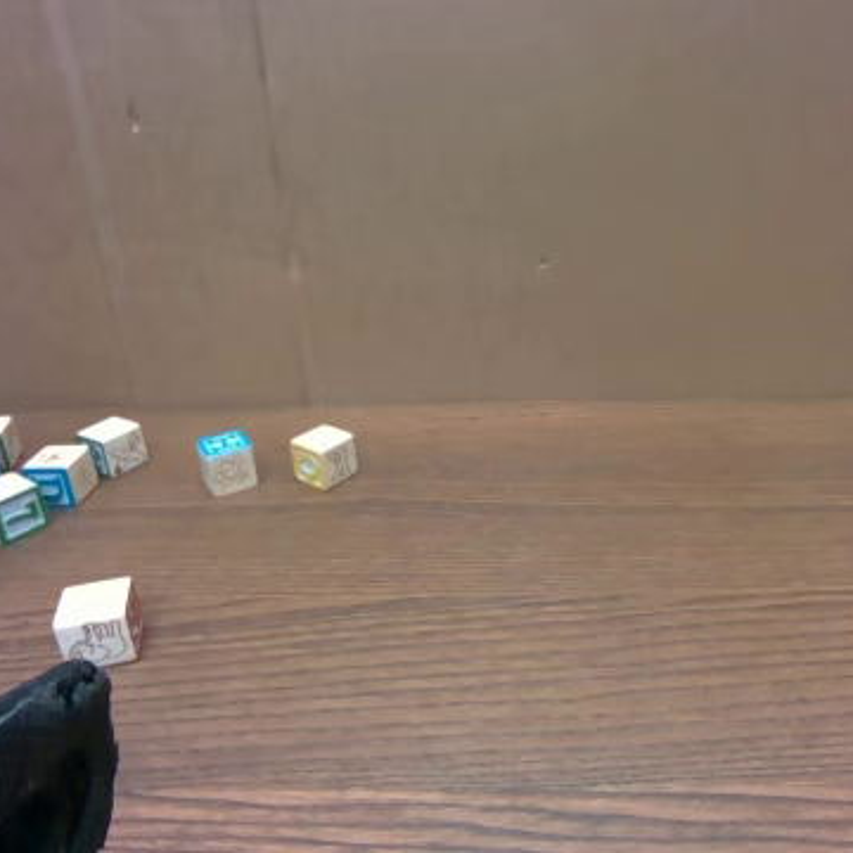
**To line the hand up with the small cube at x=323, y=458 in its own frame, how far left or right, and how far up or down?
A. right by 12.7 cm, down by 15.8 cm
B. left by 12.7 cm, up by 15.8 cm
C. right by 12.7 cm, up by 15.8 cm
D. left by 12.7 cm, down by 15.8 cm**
D. left by 12.7 cm, down by 15.8 cm

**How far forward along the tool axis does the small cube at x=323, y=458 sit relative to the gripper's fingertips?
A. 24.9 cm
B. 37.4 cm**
B. 37.4 cm

